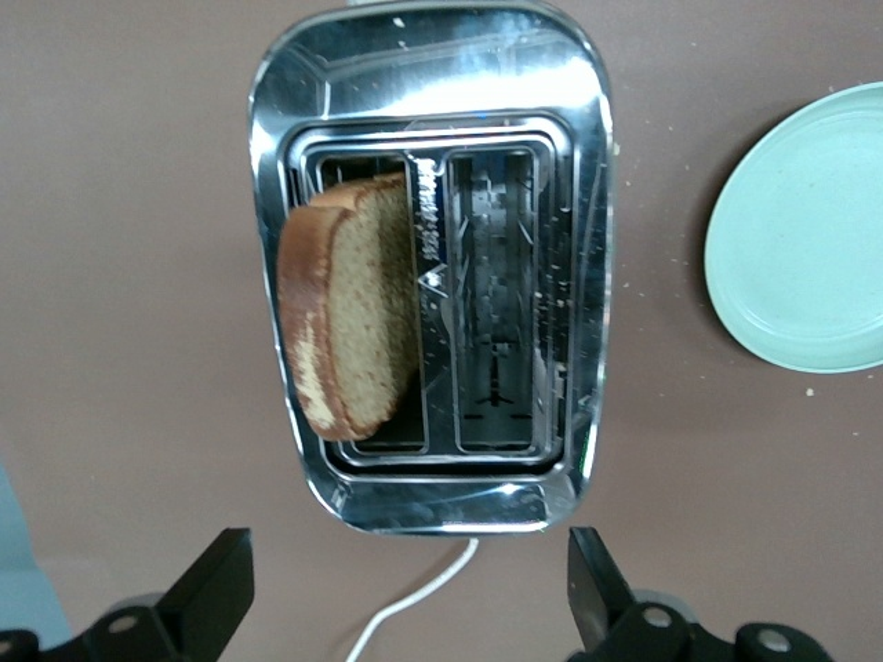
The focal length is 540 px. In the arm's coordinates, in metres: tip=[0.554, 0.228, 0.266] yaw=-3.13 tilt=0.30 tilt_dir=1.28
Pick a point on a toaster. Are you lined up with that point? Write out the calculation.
Toaster: at (479, 99)
Spot straight below the gripper: (441, 396)
Offset right in the image ≈ 0.017 m
Offset up in the image ≈ 0.128 m
Image right, in the arm's axes = (cos(yaw), sin(yaw)) = (cos(-3.13), sin(-3.13)) = (-1.000, -0.012)
Image up, in the arm's axes = (-sin(yaw), cos(yaw)) = (0.012, -1.000)
Move = offset right × image right + offset up × image up = 0.017 × (-1.000, -0.012) + 0.128 × (0.012, -1.000) = (-0.015, -0.128) m
Goal = tip + move = (0.554, 0.228) + (-0.015, -0.128) = (0.539, 0.100) m
Distance to move = √((-0.015)² + (-0.128)²) = 0.129 m
Lined up (within 0.02 m)? 0.129 ≥ 0.02, so no
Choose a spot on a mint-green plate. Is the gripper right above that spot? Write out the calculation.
Mint-green plate: at (795, 231)
Spot straight below the gripper: (441, 396)
Offset right in the image ≈ 0.240 m
Offset up in the image ≈ 0.044 m
Image right, in the arm's axes = (cos(yaw), sin(yaw)) = (cos(-3.13), sin(-3.13)) = (-1.000, -0.012)
Image up, in the arm's axes = (-sin(yaw), cos(yaw)) = (0.012, -1.000)
Move = offset right × image right + offset up × image up = 0.240 × (-1.000, -0.012) + 0.044 × (0.012, -1.000) = (-0.239, -0.047) m
Goal = tip + move = (0.554, 0.228) + (-0.239, -0.047) = (0.315, 0.181) m
Distance to move = √((-0.239)² + (-0.047)²) = 0.244 m
Lined up (within 0.02 m)? 0.244 ≥ 0.02, so no
